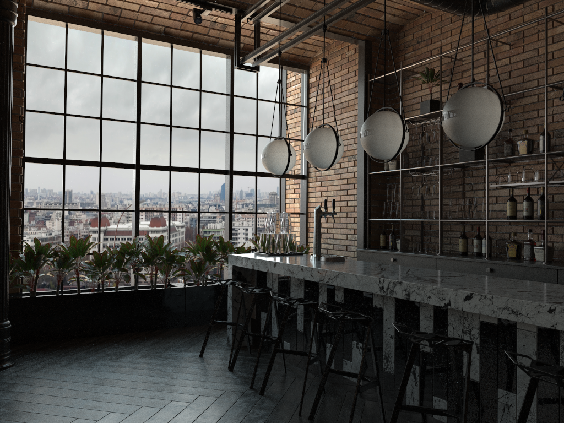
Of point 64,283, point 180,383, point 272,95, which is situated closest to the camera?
point 180,383

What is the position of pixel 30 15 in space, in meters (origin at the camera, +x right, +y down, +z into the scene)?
(-2.72, -2.12, 5.28)

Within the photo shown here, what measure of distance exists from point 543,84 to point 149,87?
4333 millimetres

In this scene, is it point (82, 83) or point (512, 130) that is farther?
point (82, 83)

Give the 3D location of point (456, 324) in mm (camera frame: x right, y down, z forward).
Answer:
(969, 626, 2714)

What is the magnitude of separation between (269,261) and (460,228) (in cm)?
230

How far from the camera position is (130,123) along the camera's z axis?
19.3 feet

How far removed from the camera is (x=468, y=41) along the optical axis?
5.23 metres

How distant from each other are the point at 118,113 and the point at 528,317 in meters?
5.04

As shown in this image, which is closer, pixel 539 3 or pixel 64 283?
pixel 539 3

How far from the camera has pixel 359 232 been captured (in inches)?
239

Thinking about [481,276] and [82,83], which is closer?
[481,276]

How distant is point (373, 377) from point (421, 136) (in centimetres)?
314

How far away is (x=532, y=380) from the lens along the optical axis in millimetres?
1967

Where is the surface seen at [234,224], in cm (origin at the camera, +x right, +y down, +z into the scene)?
(-64, 18, 659)

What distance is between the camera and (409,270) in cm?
343

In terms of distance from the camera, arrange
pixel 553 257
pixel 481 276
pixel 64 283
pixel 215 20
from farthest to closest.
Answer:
pixel 215 20, pixel 64 283, pixel 553 257, pixel 481 276

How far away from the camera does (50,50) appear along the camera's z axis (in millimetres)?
5447

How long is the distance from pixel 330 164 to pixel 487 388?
81.6 inches

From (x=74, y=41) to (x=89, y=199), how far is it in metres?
1.80

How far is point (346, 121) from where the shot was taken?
6371mm

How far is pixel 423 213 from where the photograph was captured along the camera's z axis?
5.37 m

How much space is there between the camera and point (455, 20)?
539cm
